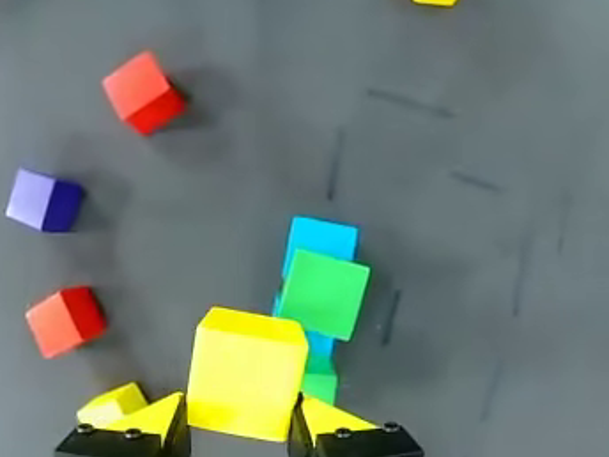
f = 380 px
> Let me know the depth of the green cubes near (324,294). Round it. Say it as you would aloud.
fourteen centimetres
> Let me know the depth of the small yellow cube near (245,367). Round it. Say it as you would aloud.
nine centimetres
> Let me know the depth of the spot at (501,229). Round it. Say it as you would aloud.
twenty-one centimetres
> Let me know the depth of the spot at (392,208). Round it. Say it as you would aloud.
twenty centimetres
> Let me know the depth of the spot at (115,309). Round it. Say it as you would aloud.
nineteen centimetres
> Let me know the depth of the spot at (264,195). Round it. Say it as you would aloud.
twenty centimetres
> Let me know the depth of the spot at (376,25). Round it. Say it as you would aloud.
twenty-one centimetres
